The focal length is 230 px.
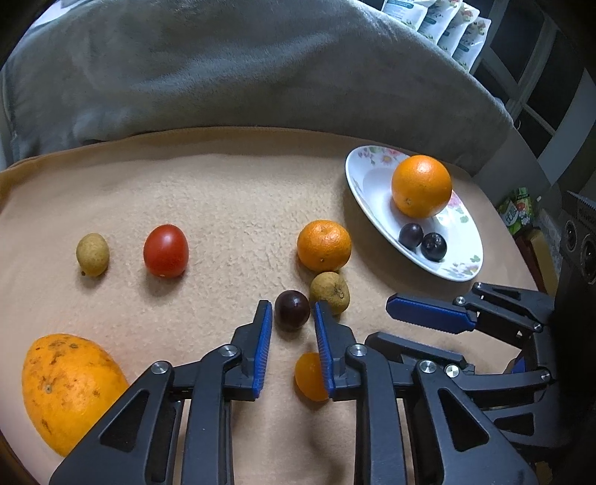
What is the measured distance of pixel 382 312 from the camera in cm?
15.4

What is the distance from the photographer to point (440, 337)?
5.95 inches

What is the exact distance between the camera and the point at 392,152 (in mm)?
246

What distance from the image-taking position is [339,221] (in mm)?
194

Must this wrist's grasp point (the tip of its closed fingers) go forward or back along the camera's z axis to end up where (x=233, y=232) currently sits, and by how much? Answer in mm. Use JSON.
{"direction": "forward", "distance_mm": 32}

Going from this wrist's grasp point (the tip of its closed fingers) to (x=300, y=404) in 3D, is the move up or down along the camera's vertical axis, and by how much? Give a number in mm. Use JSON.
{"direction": "down", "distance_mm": 54}

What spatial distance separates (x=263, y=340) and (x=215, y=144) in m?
0.20

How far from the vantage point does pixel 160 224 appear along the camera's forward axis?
0.15 m

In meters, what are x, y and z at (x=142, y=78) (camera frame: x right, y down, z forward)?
(-0.132, -0.148, 0.126)

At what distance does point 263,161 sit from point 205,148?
2.40 inches

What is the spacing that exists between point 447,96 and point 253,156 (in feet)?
0.94

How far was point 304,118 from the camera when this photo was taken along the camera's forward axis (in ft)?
0.70

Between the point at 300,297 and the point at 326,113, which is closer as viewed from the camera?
the point at 300,297

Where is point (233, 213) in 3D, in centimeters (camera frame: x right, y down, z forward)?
(-4.6, -2.6, 17.2)

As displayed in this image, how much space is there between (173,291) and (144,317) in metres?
0.03

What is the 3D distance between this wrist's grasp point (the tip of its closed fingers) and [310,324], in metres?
0.02

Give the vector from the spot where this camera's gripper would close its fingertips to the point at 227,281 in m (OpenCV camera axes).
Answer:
(-0.042, -0.013, 0.011)

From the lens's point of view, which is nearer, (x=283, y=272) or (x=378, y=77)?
(x=283, y=272)

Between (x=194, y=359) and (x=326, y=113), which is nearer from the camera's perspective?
(x=194, y=359)

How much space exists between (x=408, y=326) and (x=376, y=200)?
126 millimetres

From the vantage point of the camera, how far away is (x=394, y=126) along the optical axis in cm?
25.4

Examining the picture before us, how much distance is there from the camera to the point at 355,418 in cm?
10.7

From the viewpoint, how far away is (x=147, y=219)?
0.15 metres

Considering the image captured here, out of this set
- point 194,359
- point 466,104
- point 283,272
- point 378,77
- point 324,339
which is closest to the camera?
point 324,339

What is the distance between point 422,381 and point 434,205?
17.6cm

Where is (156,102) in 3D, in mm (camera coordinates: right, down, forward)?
(-123, -131, 147)

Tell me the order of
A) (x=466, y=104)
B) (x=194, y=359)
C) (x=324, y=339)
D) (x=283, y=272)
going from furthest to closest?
1. (x=466, y=104)
2. (x=283, y=272)
3. (x=194, y=359)
4. (x=324, y=339)
